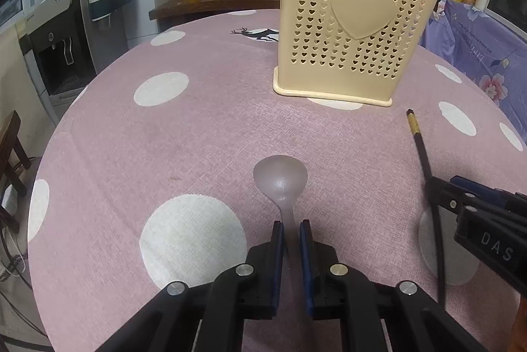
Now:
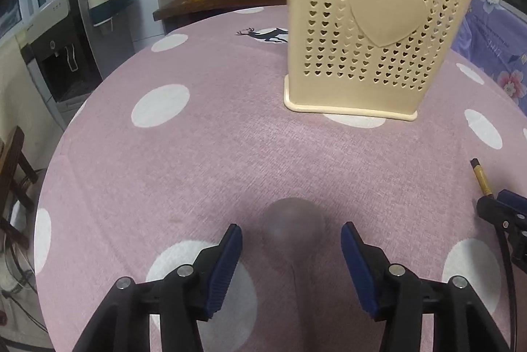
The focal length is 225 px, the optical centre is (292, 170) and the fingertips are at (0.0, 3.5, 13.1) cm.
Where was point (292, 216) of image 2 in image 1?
[279, 168]
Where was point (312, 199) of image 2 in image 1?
[296, 160]
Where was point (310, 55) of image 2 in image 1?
[297, 46]
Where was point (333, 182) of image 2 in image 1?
[315, 149]
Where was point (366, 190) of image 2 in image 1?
[344, 157]
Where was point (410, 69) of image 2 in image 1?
[383, 59]
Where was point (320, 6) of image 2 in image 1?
[307, 4]
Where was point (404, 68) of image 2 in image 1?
[378, 58]
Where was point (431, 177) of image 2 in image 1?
[405, 151]
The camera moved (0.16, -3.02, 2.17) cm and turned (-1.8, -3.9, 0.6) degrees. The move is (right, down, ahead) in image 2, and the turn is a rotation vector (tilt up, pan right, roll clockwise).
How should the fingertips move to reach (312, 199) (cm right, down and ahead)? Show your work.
Same point in image 1: (296, 160)
Lens distortion: small
Corrected for the turn = (296, 160) rotated by (1.8, 3.9, -0.6) degrees = (311, 153)
Disparity in y = 153 - 199 = -46 px
Pixels from centre = 153 - 170 = -17 px
Depth = (focal length * move down - pixels from centre * move ahead) / disparity = (225 * (-3.02) - (-17) * 2.17) / (-46) = (-679.5 - (-36.89)) / (-46) = -642.61 / (-46) = 14.0 cm
Right of the camera = (x - centre x) * depth / focal length = (312 - 292) * 14.0 / 225 = 1.2 cm
Down from the camera = (y - centre y) * depth / focal length = (199 - 170) * 14.0 / 225 = 1.8 cm
Offset = (right, down, depth) - fingertips = (1.2, 1.8, 14.0) - (0.0, 3.5, 13.1) = (1.2, -1.7, 0.9) cm
Would the fingertips close on that exact spot? maybe
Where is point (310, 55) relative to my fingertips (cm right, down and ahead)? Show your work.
Same point in image 1: (297, 46)
Lens distortion: too large to triangulate
Depth by eye: about 15.0 cm
Right of the camera: about 1.4 cm
Down from the camera: about -8.4 cm
Offset = (right, down, depth) - fingertips = (1.4, -8.4, 15.0) - (0.0, 3.5, 13.1) = (1.4, -11.9, 1.9) cm
Would the fingertips close on that exact spot? no
